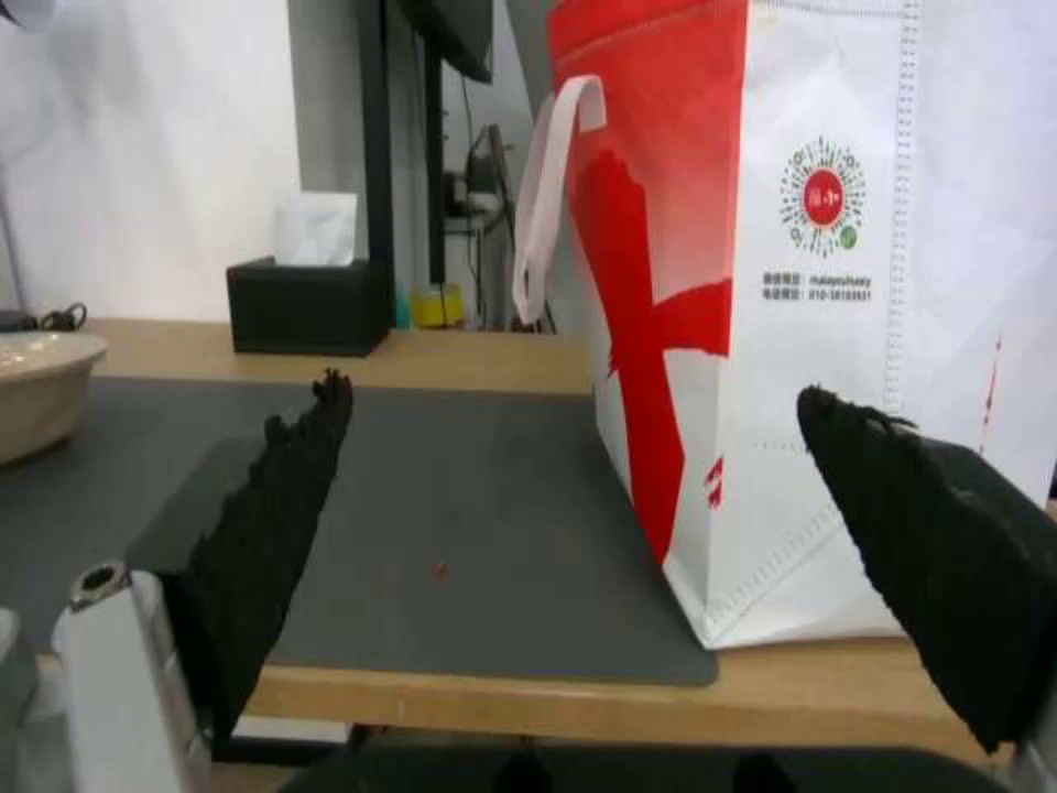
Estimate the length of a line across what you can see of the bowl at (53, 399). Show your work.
Physical size ≈ 10.8 cm
Edges: (53, 332), (53, 443)
Size in pixels = 443 - 332 = 111 px
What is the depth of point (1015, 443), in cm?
30.2
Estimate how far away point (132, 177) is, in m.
0.91
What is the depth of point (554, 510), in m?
0.46
